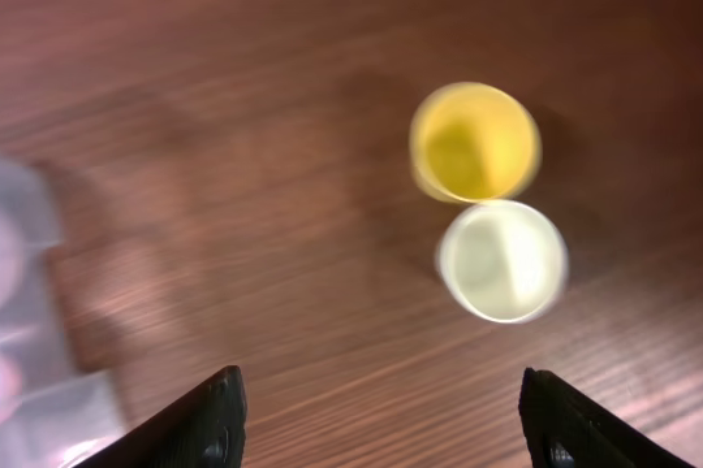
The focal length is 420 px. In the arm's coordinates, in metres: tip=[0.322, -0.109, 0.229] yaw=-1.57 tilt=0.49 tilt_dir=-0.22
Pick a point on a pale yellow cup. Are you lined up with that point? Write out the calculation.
Pale yellow cup: at (473, 138)
Where the gripper would land: (358, 289)
Gap right in the image ≈ 0.089 m
Gap up in the image ≈ 0.122 m
Image right, in the arm's axes = (cos(yaw), sin(yaw)) = (cos(-1.57), sin(-1.57)) = (0.001, -1.000)
Image up, in the arm's axes = (-sin(yaw), cos(yaw)) = (1.000, 0.001)
Move = gap right * image right + gap up * image up = 0.089 * (0.001, -1.000) + 0.122 * (1.000, 0.001) = (0.122, -0.089) m
New position = tip + move = (0.322, -0.109) + (0.122, -0.089) = (0.444, -0.198) m
Distance to move = sqrt(0.122^2 + (-0.089)^2) = 0.151 m
Lined up (within 0.02 m)? 0.151 >= 0.02, so no
